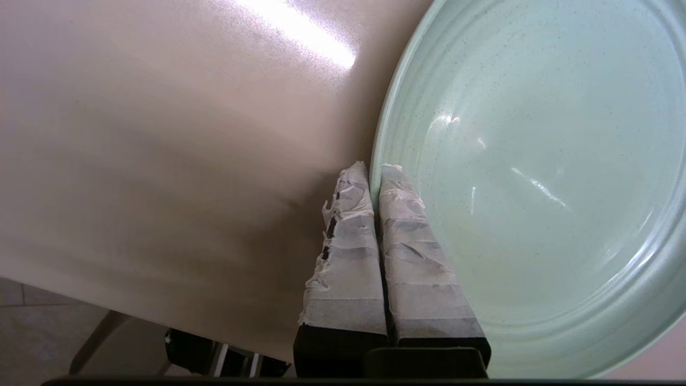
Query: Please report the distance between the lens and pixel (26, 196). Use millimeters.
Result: Approx. 104 mm
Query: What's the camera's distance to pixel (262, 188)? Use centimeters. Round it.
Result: Approx. 12 cm
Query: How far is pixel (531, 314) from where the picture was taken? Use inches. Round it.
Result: Approx. 7 in
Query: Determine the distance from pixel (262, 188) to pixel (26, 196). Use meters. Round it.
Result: Approx. 0.07 m
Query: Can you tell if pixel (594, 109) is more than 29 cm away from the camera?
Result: No
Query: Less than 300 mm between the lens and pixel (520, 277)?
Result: Yes
